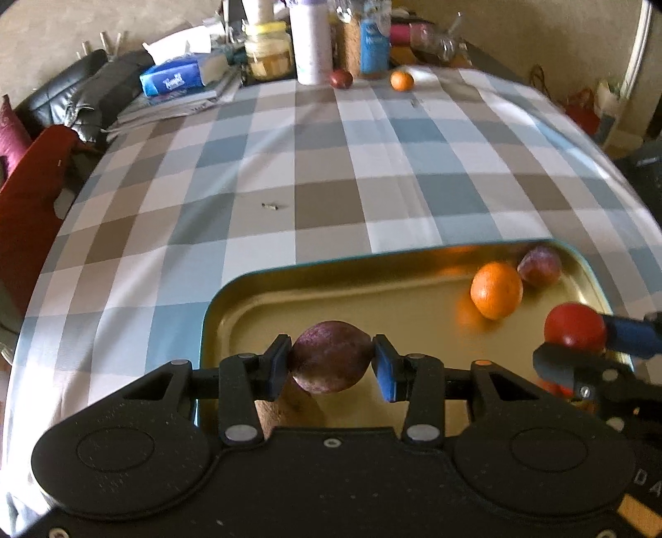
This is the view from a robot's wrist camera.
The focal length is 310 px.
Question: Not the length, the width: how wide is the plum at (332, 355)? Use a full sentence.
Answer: The real width of the plum at (332, 355) is roughly 0.033 meters.

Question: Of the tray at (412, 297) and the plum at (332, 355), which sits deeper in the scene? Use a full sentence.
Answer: When the tray at (412, 297) and the plum at (332, 355) are compared by camera distance, the farther is the tray.

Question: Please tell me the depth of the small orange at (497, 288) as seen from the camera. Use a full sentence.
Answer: The distance from the camera to the small orange at (497, 288) comes out to 0.193 meters.

